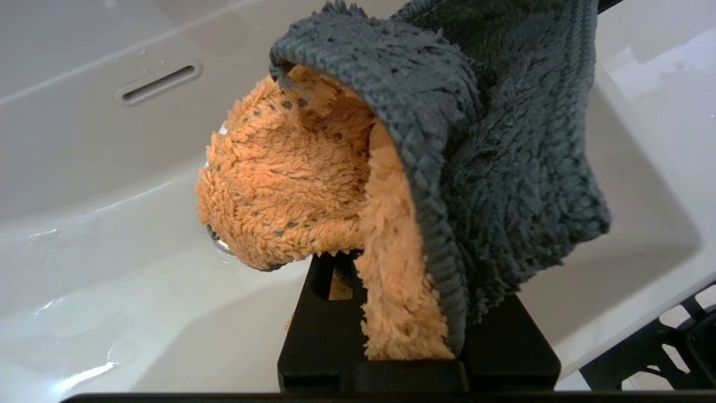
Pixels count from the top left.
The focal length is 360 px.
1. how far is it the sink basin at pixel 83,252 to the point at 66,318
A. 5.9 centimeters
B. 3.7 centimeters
A.
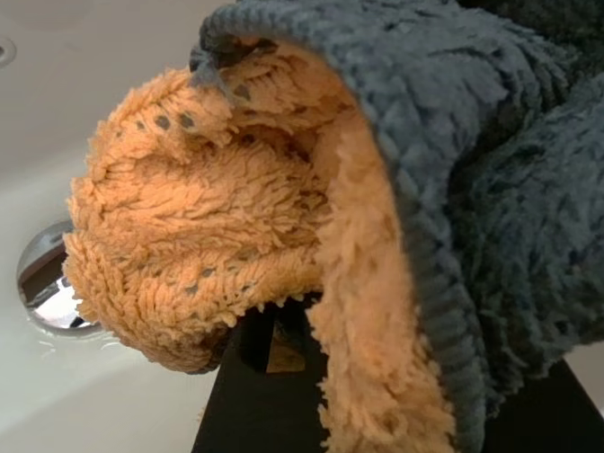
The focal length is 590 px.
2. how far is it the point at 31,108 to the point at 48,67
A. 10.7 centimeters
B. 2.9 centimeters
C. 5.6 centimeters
B.
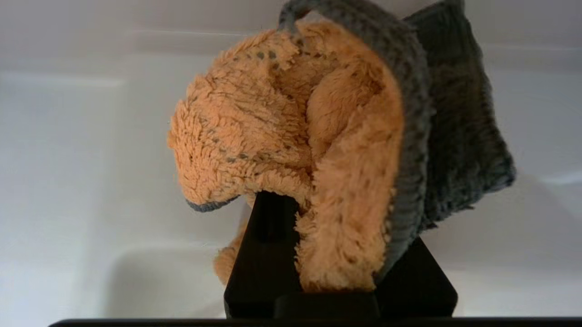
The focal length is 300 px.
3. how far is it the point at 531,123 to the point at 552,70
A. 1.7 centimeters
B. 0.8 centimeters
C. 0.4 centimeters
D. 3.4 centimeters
D.
